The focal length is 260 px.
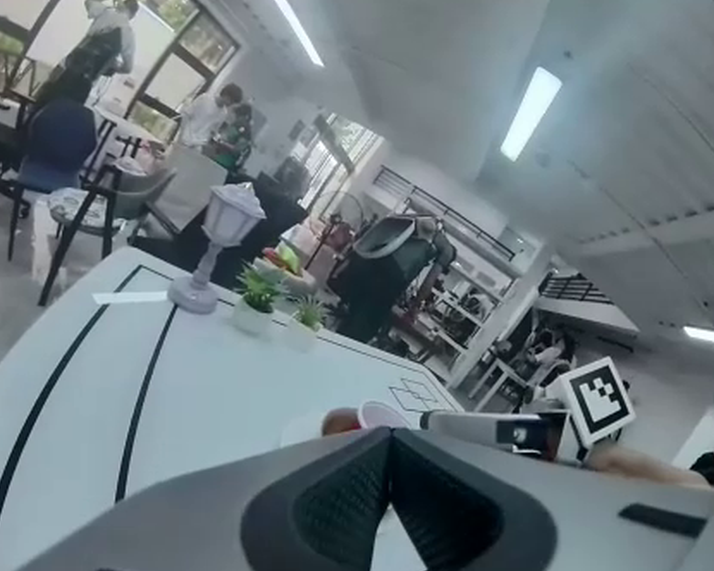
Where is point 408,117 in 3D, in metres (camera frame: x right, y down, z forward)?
(0.675, -2.380, 3.305)

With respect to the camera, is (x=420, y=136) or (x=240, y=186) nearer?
(x=240, y=186)

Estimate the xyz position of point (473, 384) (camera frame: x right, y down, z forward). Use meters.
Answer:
(1.813, 1.544, 3.625)

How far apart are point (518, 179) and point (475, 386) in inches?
118.13

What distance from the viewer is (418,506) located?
2.94 inches

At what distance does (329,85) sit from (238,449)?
15.626 feet

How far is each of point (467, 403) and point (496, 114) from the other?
3.557m

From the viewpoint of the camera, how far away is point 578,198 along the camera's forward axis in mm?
2276

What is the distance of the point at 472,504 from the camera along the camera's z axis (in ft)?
0.181

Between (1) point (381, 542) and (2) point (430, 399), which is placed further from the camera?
(2) point (430, 399)

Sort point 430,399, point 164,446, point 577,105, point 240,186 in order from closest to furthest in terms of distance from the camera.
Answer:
point 164,446 < point 240,186 < point 430,399 < point 577,105

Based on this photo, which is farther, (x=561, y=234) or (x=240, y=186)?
(x=561, y=234)

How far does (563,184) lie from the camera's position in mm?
2304

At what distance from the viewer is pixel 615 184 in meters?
1.697

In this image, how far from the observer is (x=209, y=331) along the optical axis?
0.334 m

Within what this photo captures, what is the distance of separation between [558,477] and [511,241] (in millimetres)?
5787

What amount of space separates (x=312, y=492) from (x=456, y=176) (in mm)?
4490

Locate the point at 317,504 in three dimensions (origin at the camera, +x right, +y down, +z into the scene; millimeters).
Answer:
(-13, 63, 61)

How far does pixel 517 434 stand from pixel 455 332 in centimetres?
373.3

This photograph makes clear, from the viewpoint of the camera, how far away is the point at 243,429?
0.229 m

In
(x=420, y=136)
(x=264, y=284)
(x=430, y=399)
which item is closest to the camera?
(x=264, y=284)

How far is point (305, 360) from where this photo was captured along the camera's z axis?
418 mm

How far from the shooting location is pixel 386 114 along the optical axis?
357.6 centimetres
